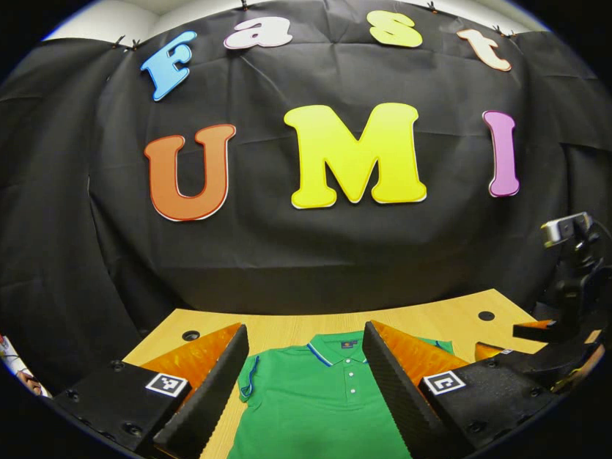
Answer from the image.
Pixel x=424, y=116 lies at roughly 49.0 centimetres from the camera.
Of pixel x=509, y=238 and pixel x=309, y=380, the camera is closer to pixel x=309, y=380.
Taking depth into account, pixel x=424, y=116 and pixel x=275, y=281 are 63.7 centimetres apart.
